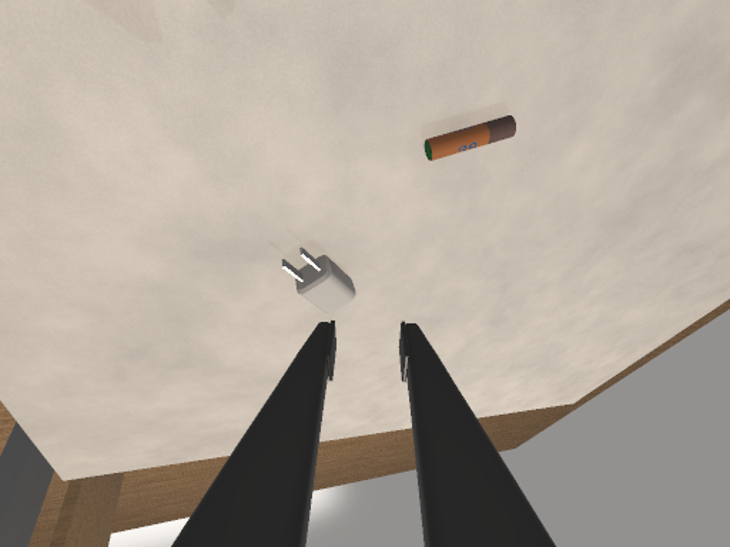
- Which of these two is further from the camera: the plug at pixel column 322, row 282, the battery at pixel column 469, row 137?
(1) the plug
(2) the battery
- (1)
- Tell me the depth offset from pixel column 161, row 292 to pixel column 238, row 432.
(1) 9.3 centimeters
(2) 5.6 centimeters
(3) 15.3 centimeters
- (3)
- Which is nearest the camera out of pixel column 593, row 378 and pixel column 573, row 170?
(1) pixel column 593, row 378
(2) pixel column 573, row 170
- (2)
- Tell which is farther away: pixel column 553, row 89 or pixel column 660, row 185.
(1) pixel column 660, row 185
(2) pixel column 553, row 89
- (1)
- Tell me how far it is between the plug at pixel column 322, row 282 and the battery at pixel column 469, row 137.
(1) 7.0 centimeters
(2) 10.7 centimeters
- (2)
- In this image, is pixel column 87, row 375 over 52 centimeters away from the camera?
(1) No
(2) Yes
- (1)
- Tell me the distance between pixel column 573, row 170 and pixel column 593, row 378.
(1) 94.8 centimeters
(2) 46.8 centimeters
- (2)
